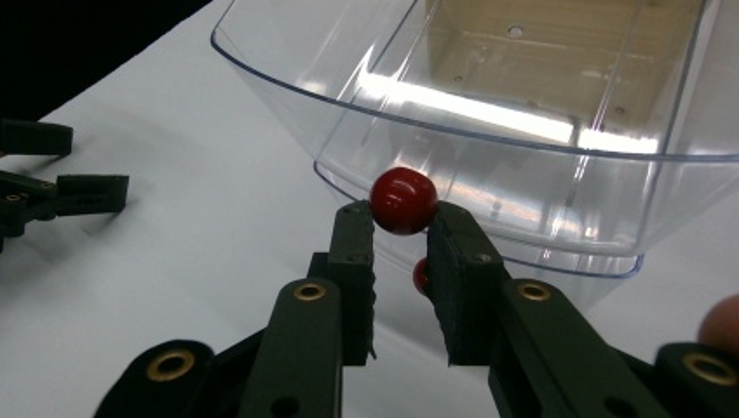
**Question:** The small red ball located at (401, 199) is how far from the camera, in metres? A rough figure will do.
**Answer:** 0.10 m

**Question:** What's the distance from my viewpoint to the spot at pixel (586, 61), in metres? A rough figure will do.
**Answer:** 0.24 m

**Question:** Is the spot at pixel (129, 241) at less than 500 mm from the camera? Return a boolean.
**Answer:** True

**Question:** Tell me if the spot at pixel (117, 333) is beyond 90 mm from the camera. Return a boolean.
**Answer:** True

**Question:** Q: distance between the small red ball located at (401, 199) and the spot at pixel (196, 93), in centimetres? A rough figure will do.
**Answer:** 29 cm

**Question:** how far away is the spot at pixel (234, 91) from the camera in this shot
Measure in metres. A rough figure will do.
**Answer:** 0.31 m

